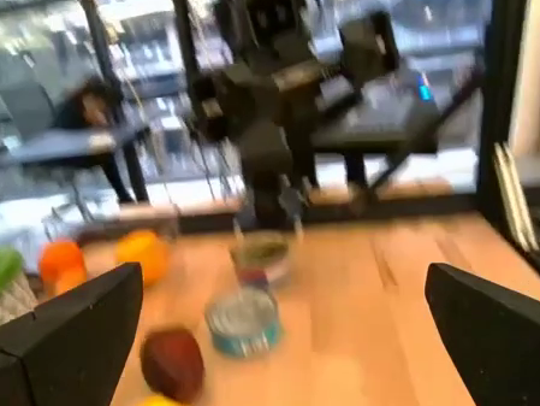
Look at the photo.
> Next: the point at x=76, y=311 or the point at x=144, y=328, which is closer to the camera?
the point at x=76, y=311
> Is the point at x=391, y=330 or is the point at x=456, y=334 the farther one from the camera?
the point at x=391, y=330
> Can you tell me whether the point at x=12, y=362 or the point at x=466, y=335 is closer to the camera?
the point at x=12, y=362
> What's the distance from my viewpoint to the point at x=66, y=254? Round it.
59 centimeters
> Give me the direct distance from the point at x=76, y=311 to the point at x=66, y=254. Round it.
59 centimeters
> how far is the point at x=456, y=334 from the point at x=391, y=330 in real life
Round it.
43 centimeters
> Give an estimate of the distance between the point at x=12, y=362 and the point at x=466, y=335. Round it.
9 centimeters
